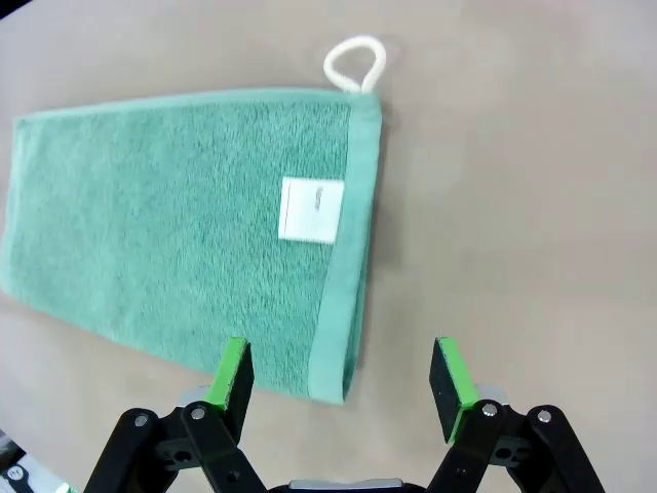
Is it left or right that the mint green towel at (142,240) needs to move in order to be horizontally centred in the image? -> right
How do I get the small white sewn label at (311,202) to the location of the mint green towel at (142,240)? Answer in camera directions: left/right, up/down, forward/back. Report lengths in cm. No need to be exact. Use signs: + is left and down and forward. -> +12, +2, +3
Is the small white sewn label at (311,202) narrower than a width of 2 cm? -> No.
